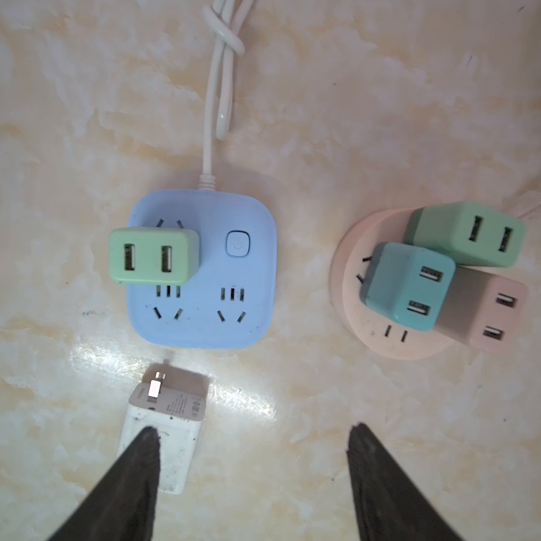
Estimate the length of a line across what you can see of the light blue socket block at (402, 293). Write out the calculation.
Physical size: about 3.9 cm
Opposite edges: (392, 320), (420, 247)
Size in pixels = sqrt((420 - 392)^2 + (320 - 247)^2) = 78 px
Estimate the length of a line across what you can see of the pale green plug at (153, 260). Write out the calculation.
Physical size: about 2.7 cm
Opposite edges: (153, 284), (155, 227)
Size in pixels = sqrt((155 - 153)^2 + (284 - 227)^2) = 57 px
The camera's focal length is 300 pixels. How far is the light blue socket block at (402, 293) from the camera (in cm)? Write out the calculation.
Distance from the camera = focal length * physical size / size in pixels = 300 * 3.9 / 78 = 15.0 cm
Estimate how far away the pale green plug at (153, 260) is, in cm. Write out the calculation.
Distance from the camera = focal length * physical size / size in pixels = 300 * 2.7 / 57 = 14.2 cm
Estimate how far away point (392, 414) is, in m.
0.25
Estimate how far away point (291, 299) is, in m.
0.23
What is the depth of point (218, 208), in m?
0.19
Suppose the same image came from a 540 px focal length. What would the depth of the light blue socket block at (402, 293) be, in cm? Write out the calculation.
Distance from the camera = focal length * physical size / size in pixels = 540 * 3.9 / 78 = 27.0 cm
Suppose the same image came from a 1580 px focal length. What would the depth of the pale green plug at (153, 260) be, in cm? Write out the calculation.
Distance from the camera = focal length * physical size / size in pixels = 1580 * 2.7 / 57 = 74.8 cm
